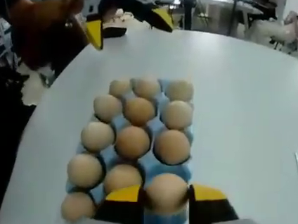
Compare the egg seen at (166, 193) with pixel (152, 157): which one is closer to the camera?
The egg seen at (166, 193).
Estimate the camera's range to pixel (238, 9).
~119.2 cm.
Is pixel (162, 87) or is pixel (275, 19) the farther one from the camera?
Pixel (275, 19).
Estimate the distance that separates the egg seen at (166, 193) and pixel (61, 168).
~17.8 cm.
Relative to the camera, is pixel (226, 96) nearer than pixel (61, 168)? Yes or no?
No.
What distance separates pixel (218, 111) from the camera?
~23.4 cm.
